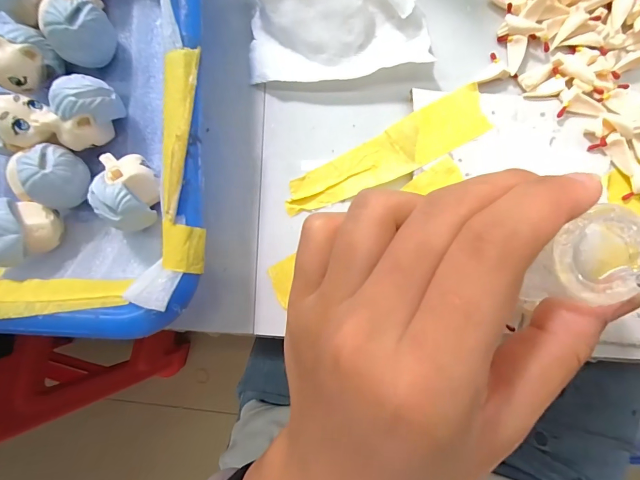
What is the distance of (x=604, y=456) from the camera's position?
27.7cm

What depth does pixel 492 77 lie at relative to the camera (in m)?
0.132

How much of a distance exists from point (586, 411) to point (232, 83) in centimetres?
35.3

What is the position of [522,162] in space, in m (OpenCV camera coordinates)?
(0.076, -0.029, 0.129)

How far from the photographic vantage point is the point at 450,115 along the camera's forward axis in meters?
0.132

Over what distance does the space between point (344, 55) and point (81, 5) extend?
3.87 inches

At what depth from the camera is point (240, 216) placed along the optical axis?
13.8 cm

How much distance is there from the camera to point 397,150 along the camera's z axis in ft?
0.447

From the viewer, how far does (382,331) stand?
8.7 cm

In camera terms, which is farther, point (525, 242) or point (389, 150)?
point (389, 150)

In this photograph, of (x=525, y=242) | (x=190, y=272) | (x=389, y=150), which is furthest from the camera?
(x=389, y=150)

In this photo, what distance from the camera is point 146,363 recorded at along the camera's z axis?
759 mm

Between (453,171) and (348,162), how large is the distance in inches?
1.60

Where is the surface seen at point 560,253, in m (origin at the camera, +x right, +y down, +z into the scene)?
(0.066, 0.003, 0.094)

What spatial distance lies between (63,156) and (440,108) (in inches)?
5.63

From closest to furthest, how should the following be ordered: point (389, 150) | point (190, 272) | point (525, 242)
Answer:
point (525, 242)
point (190, 272)
point (389, 150)

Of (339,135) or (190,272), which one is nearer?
(190,272)

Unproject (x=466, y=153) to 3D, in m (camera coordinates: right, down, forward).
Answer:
(0.056, -0.033, 0.132)

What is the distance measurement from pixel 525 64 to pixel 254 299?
143mm

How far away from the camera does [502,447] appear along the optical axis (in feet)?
0.320

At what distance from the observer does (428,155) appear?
0.434ft

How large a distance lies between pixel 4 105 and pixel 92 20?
44mm
